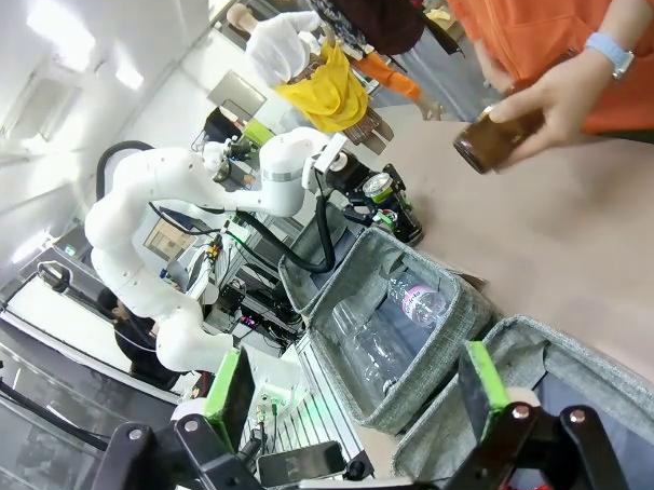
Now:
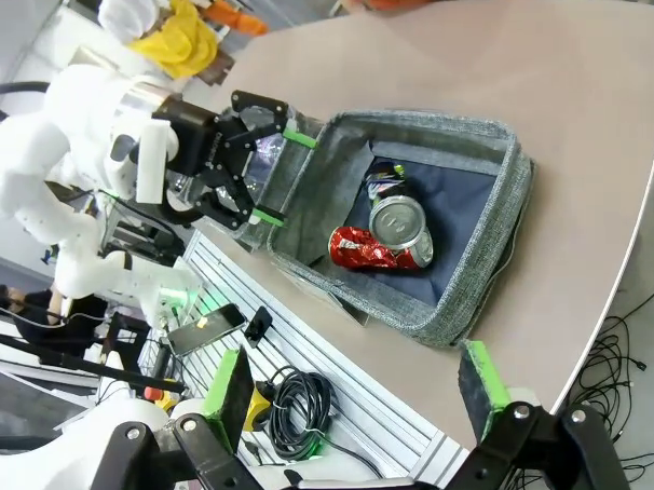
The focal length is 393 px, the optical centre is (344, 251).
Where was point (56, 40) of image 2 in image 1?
[206, 61]
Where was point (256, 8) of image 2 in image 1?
[410, 70]
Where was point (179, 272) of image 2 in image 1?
[288, 365]
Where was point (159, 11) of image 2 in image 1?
[309, 57]
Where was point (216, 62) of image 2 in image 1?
[364, 120]
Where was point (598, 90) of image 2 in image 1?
out of view
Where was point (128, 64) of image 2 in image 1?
[276, 98]
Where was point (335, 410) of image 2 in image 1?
out of view
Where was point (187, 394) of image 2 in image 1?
out of view
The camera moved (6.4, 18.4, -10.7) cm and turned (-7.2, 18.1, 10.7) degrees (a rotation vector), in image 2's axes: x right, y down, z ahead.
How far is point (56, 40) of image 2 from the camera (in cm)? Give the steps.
In image 1: (206, 61)
Lens distortion: too large to triangulate
Depth ≈ 370.1 cm
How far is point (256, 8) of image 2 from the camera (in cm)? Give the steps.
In image 1: (410, 70)
Lens distortion: too large to triangulate
Depth ≈ 197.9 cm
